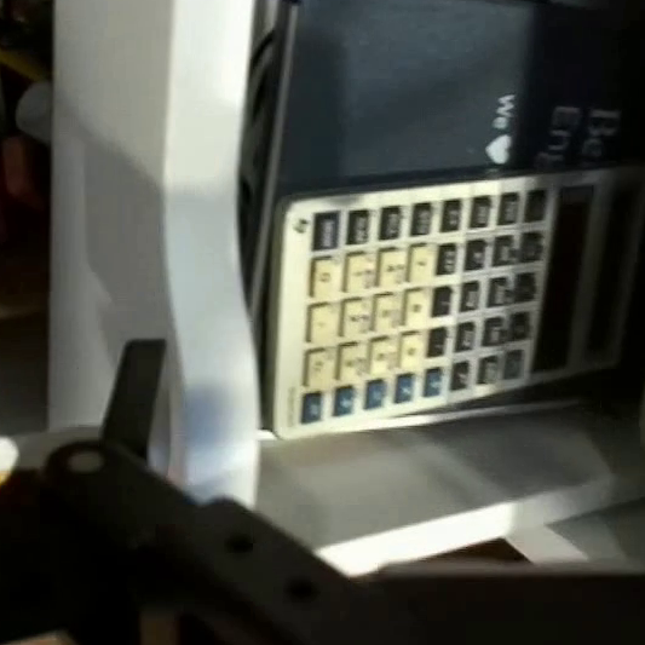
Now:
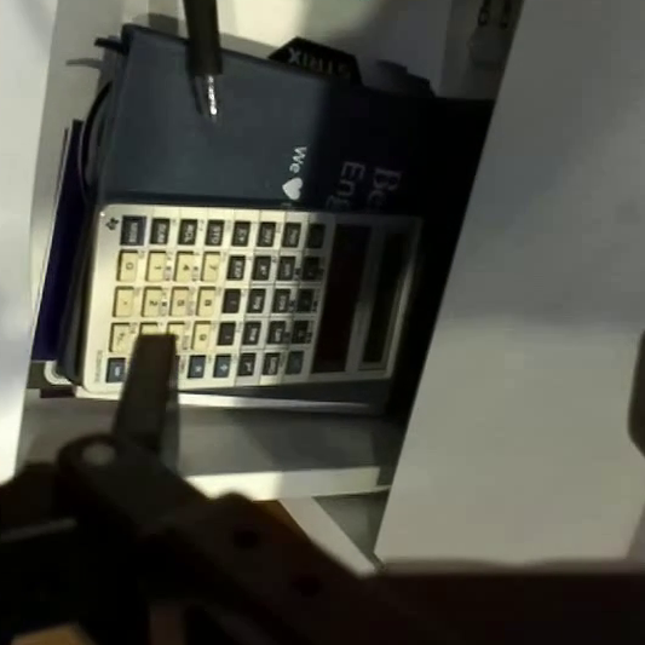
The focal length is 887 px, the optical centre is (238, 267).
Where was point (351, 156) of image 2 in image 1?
[563, 99]
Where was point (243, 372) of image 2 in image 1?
[457, 385]
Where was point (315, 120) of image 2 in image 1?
[521, 59]
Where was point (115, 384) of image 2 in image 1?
[307, 424]
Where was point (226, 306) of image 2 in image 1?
[436, 309]
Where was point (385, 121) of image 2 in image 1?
[598, 50]
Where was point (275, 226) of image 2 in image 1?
[489, 201]
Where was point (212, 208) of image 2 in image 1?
[416, 188]
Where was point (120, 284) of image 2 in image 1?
[314, 301]
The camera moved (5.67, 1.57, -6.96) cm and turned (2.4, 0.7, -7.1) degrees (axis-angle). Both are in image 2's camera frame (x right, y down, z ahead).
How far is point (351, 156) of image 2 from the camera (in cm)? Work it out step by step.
In image 1: (563, 99)
Lens distortion: small
With the camera's turn undone = (563, 99) rotated by (-2.4, -0.7, 7.1) degrees = (565, 178)
Parallax in x = 565 - 351 = 214 px
Pixels from centre = 565 - 238 = 327 px
Depth = (focal length * move right - pixels from centre * move ahead) / parallax = (887 * 5.67 - 327 * (-6.96)) / 214 = (5029.29 - (-2275.92)) / 214 = 7305.21 / 214 = 34.1 cm
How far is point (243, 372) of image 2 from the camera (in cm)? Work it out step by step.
In image 1: (457, 385)
Lens distortion: small
With the camera's turn undone = (457, 385) rotated by (-2.4, -0.7, 7.1) degrees = (428, 448)
Parallax in x = 428 - 243 = 185 px
Pixels from centre = 428 - 238 = 190 px
Depth = (focal length * move right - pixels from centre * move ahead) / parallax = (887 * 5.67 - 190 * (-6.96)) / 185 = (5029.29 - (-1322.4)) / 185 = 6351.69 / 185 = 34.3 cm
